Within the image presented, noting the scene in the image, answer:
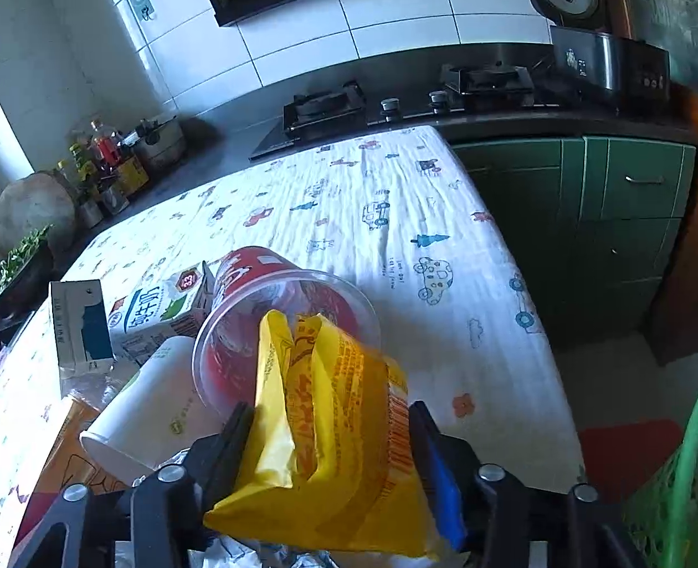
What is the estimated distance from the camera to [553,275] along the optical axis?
0.753 metres

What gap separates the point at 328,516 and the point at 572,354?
3.778ft

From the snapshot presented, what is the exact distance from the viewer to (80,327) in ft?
0.545

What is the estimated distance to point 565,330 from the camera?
88.6 cm

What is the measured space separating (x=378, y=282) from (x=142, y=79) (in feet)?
4.087

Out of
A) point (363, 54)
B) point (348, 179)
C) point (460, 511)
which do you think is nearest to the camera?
point (460, 511)

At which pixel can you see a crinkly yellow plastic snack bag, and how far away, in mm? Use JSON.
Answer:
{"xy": [329, 434], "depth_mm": 81}

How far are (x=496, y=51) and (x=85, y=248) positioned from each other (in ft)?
4.299

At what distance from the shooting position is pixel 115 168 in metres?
0.787

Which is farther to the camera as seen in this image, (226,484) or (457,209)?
(457,209)

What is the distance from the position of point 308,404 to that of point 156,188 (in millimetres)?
942

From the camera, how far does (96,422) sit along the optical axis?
11.8 centimetres

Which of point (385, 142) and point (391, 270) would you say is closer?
point (391, 270)

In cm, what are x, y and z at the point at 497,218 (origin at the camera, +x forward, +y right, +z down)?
(66.6, 31.4, -14.3)

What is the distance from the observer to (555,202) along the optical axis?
2.034 ft

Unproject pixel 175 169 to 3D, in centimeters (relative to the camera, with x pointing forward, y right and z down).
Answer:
(91.7, -52.5, -36.8)

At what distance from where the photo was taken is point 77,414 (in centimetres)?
14.0

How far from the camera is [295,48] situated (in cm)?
88.4
